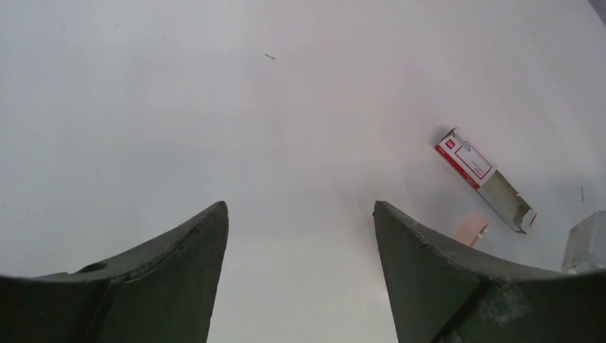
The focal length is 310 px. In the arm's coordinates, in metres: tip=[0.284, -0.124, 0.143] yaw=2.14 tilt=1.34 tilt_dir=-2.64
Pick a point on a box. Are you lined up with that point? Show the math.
Box: at (480, 173)
Spot straight below the gripper: (263, 258)
Offset right in the picture ≈ 0.239 m
Offset up in the picture ≈ 0.100 m
Picture right, in the arm's axes = (cos(yaw), sin(yaw)) = (cos(2.14), sin(2.14)) = (-0.539, 0.842)
Picture up, in the arm's axes = (-sin(yaw), cos(yaw)) = (-0.842, -0.539)
Move = offset right · picture right + offset up · picture up = 0.239 · (-0.539, 0.842) + 0.100 · (-0.842, -0.539) = (-0.213, 0.147) m
New position = tip + move = (0.284, -0.124) + (-0.213, 0.147) = (0.071, 0.023) m
Distance to move = √((-0.213)² + 0.147²) = 0.259 m
Lined up (within 0.02 m)? 0.259 ≥ 0.02, so no
